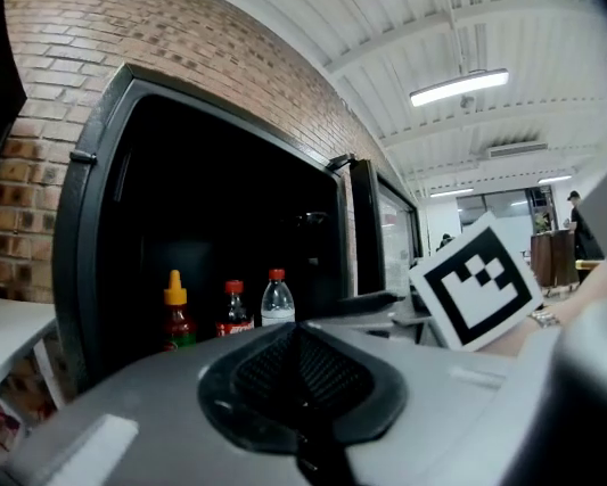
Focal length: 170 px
The spot at pixel 405,198 has a depth from the camera of 1.5 feet.
From the lens, the spot at pixel 191,104 is about 0.4 feet away.
The spot at pixel 437,230 lies at roughly 12.5 feet from the camera.
The scene depth at the spot at pixel 343,129 is 4.3 feet.
Comparing how far the spot at pixel 385,133 and the spot at pixel 366,319 are from the camera, the nearer is the spot at pixel 366,319.
